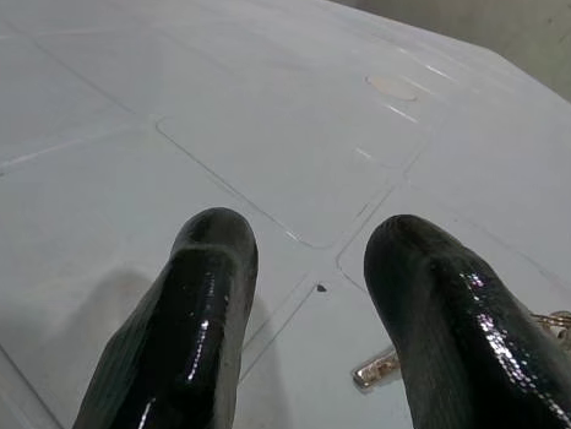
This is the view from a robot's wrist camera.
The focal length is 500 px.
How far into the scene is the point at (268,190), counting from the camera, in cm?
22.4 cm
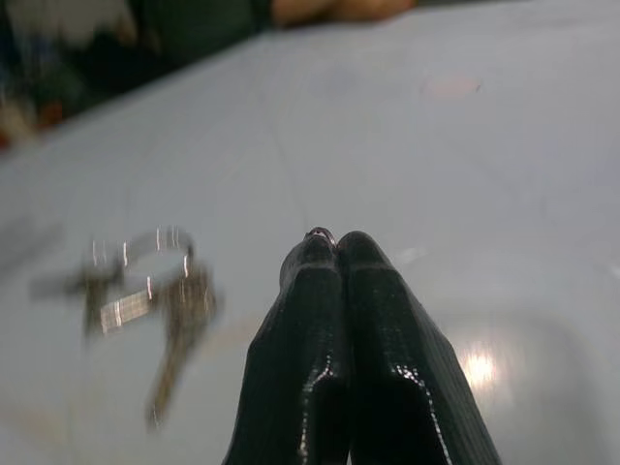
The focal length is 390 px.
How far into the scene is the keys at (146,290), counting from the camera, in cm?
18.1 cm
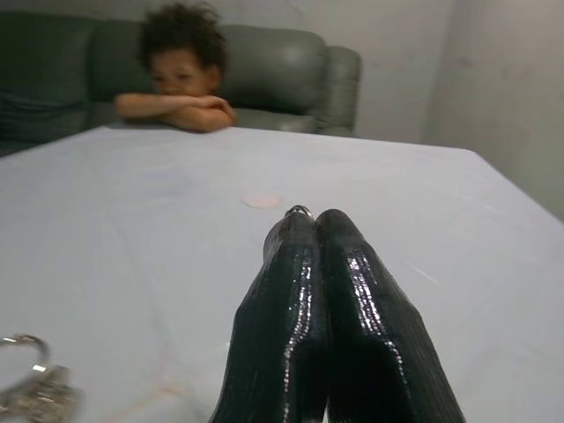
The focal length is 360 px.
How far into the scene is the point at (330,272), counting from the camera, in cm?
7.0 cm
